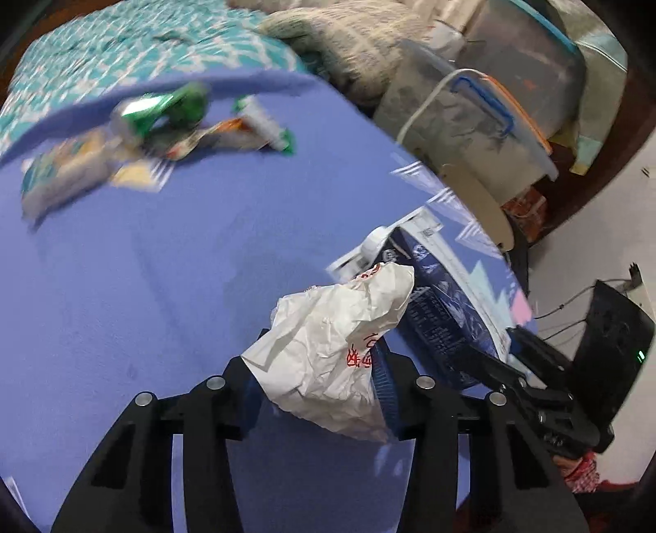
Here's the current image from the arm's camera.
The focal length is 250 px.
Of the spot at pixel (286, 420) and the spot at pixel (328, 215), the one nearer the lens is the spot at pixel (286, 420).
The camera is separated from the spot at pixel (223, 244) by 0.170 m.
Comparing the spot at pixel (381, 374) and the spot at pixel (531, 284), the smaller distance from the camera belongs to the spot at pixel (381, 374).
